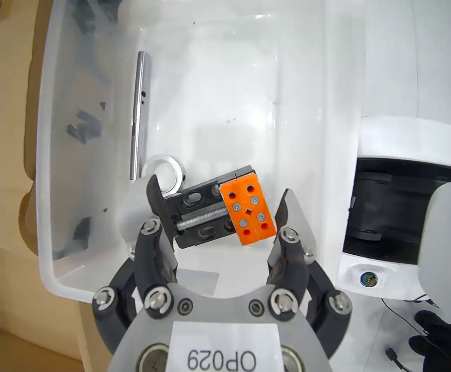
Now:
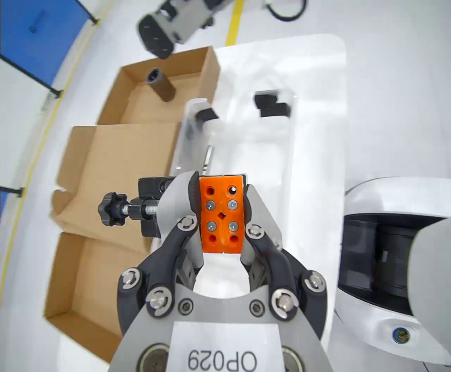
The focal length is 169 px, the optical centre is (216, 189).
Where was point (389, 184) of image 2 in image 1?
[370, 125]
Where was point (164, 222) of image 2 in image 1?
moved
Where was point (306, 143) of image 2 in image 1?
[306, 45]
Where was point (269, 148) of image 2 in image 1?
[244, 52]
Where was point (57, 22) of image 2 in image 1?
out of view
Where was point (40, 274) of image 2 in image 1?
out of view
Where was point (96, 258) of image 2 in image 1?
[0, 253]
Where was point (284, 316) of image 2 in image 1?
on the gripper
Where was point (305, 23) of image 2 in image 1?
out of view
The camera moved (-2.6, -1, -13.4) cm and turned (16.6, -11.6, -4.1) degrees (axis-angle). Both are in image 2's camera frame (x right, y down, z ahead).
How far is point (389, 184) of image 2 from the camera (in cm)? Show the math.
Match in image 1: (370, 125)
Lens distortion: too large to triangulate
Depth by eye: about 54.0 cm
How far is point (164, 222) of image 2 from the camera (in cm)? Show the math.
Match in image 1: it moved, so can't triangulate
Depth by eye: about 10.5 cm
